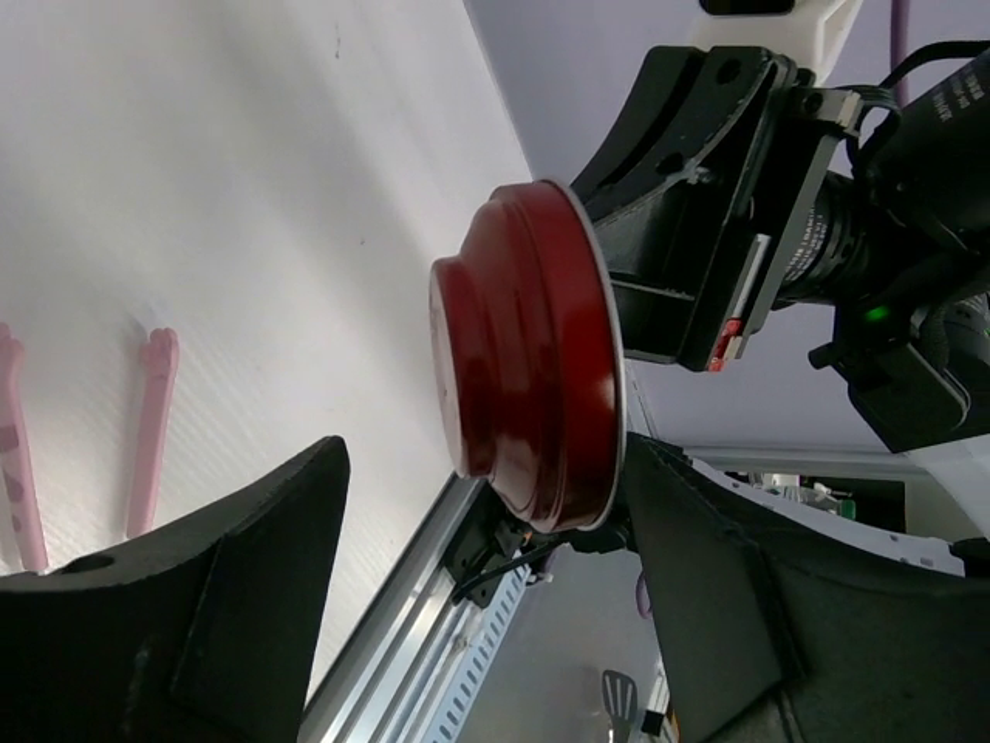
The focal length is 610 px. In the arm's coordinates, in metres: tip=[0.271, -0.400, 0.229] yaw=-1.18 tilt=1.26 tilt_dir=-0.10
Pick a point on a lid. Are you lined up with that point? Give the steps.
Lid: at (526, 372)
Spot straight below the gripper: (94, 450)
Error right in the image ~ -0.017 m, after correcting for the viewing angle (in raw pixels, the point is right of the landing spot)
Error up in the image ~ 0.017 m
Image right, in the arm's axes = (cos(yaw), sin(yaw)) = (cos(-1.18), sin(-1.18)) = (0.381, -0.925)
Image up, in the arm's axes = (-sin(yaw), cos(yaw)) = (0.925, 0.381)
Move = error right * image right + error up * image up = -0.017 * (0.381, -0.925) + 0.017 * (0.925, 0.381) = (0.009, 0.022) m
Target = tip + move = (0.271, -0.400) + (0.009, 0.022) = (0.280, -0.378) m
Length of the move = sqrt(0.009**2 + 0.022**2) = 0.024 m
Lined up (within 0.02 m)? 0.024 >= 0.02, so no
